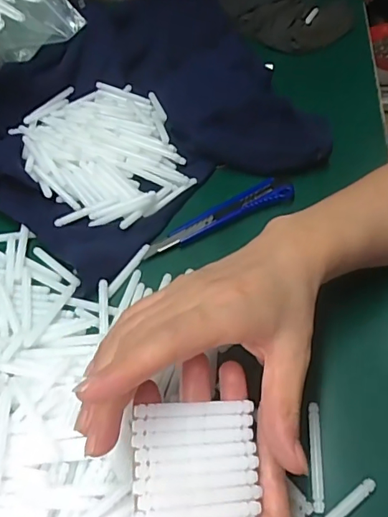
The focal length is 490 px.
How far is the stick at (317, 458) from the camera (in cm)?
28.3
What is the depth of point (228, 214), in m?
0.403
